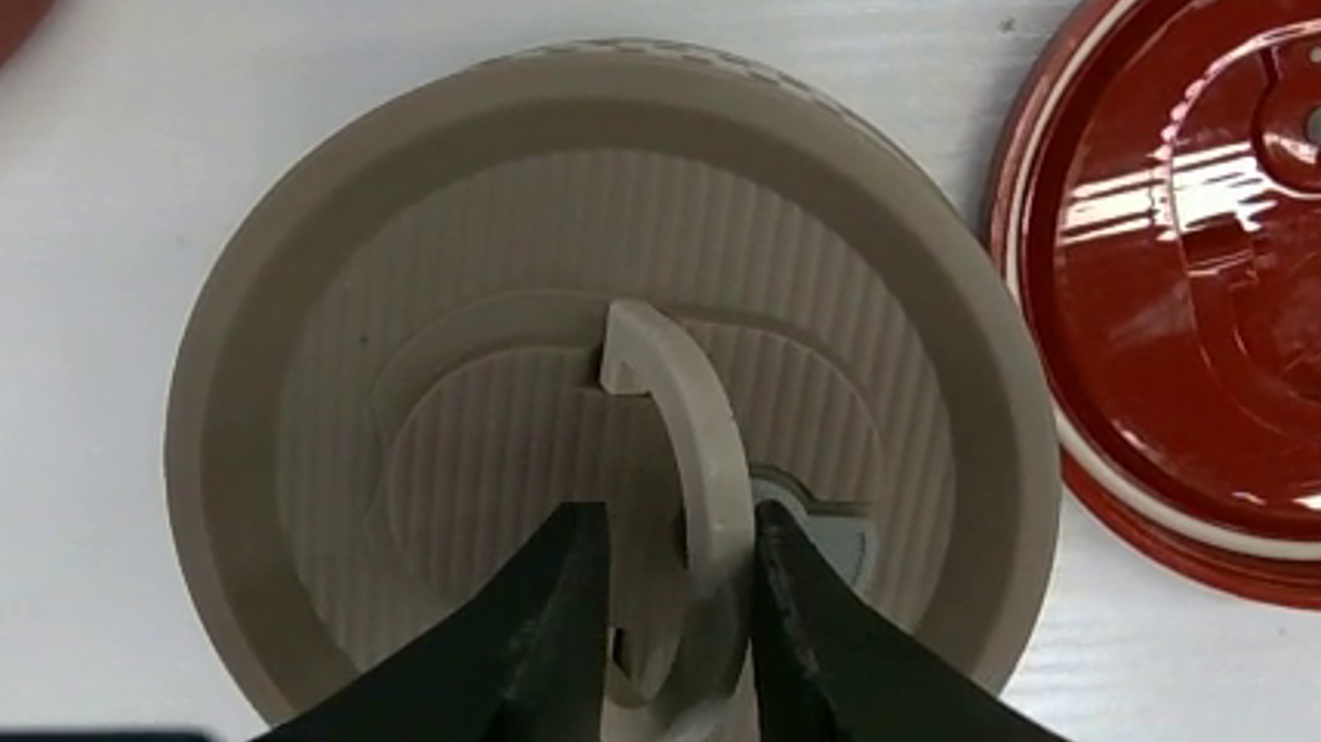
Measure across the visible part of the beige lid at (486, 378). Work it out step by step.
True span ≈ 10.7 cm
Edges: (173, 393), (1031, 353)
Span in the image = √((1031 - 173)² + (393 - 353)²) = 859 px
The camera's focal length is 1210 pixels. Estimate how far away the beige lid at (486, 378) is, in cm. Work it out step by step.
Depth = focal length × true span / span in the image = 1210 × 10.7 / 859 = 15.1 cm
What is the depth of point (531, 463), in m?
0.15
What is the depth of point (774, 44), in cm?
19.9
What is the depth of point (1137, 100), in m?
0.19
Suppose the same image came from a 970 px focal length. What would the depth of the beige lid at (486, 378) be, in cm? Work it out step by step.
Depth = focal length × true span / span in the image = 970 × 10.7 / 859 = 12.1 cm
